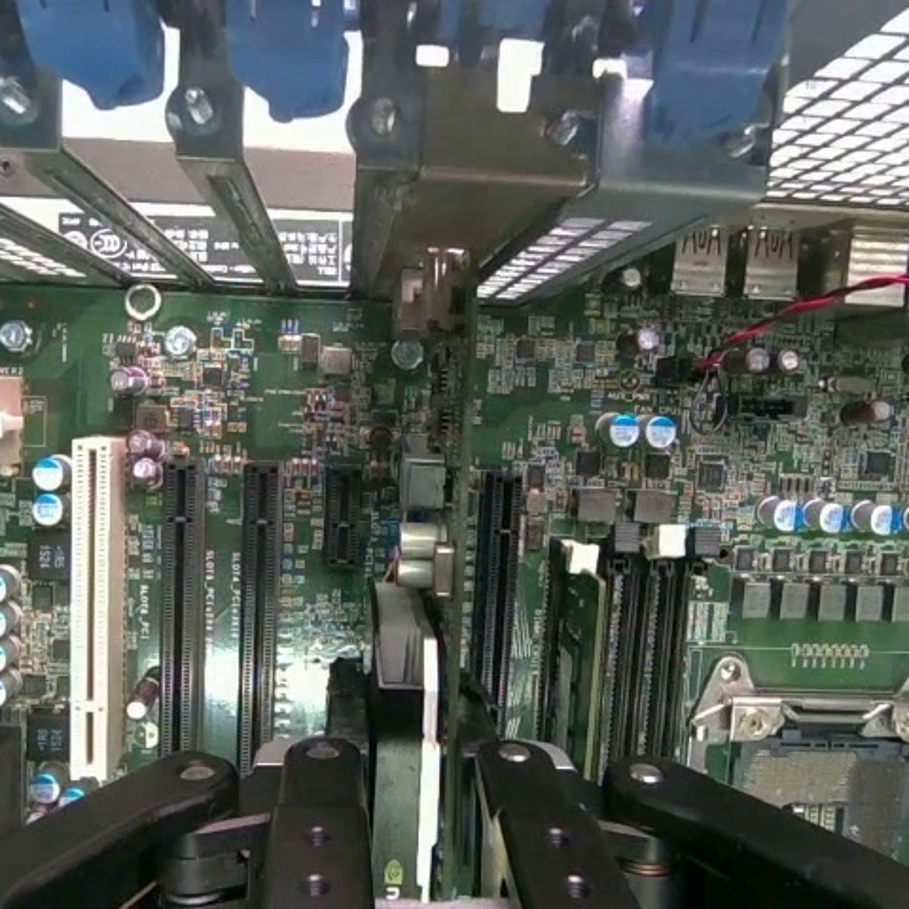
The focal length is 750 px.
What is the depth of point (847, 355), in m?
0.198
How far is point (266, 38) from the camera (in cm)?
7.2
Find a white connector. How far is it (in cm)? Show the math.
Position in the image: (99, 483)
Endpoints: (96, 777), (99, 436)
Apparent span = √((99 - 96)² + (777 - 436)²) = 341 px
True span ≈ 8.6 cm
Depth = focal length · true span / apparent span = 750 · 8.6 / 341 = 18.9 cm
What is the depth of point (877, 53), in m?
0.092
